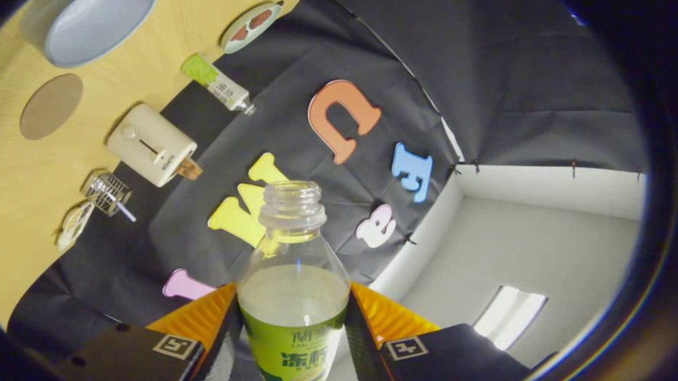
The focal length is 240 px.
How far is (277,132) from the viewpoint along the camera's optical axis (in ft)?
2.442

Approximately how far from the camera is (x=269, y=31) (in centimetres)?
58.7

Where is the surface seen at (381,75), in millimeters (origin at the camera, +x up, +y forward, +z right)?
(551, 884, 202)

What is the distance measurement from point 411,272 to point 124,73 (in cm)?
188.6

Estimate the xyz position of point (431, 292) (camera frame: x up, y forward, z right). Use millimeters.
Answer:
(-842, 1492, 708)

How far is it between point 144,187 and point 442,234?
6.252ft

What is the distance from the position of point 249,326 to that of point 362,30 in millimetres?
1072

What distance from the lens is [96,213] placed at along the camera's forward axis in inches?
17.97

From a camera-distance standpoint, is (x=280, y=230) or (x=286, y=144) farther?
(x=286, y=144)

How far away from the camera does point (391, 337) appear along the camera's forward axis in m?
0.077

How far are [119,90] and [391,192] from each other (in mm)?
1130

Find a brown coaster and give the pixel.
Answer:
(51,105)

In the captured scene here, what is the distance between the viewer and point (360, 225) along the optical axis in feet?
3.645

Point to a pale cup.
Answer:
(99, 19)

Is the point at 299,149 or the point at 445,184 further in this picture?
the point at 445,184

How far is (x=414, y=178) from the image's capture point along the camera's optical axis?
4.006ft

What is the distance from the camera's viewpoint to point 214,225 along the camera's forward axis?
0.720 m

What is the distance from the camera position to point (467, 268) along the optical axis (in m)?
1.459

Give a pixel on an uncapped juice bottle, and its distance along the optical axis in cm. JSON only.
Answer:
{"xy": [294, 298], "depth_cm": 9.6}

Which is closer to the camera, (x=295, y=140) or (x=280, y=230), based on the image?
(x=280, y=230)
